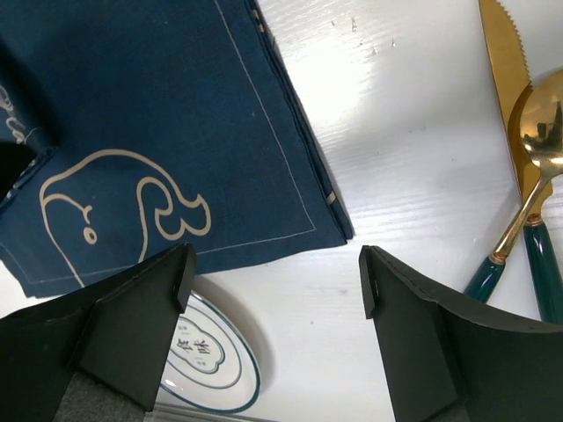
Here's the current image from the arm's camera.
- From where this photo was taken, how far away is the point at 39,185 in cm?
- 34.7cm
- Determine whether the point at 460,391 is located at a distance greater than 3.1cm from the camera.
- yes
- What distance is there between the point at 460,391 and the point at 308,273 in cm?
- 19.6cm
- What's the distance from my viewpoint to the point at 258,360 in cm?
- 33.4cm
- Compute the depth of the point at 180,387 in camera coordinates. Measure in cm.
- 41.5cm
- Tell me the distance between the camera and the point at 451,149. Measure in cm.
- 18.6cm
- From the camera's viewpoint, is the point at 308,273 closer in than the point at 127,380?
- no
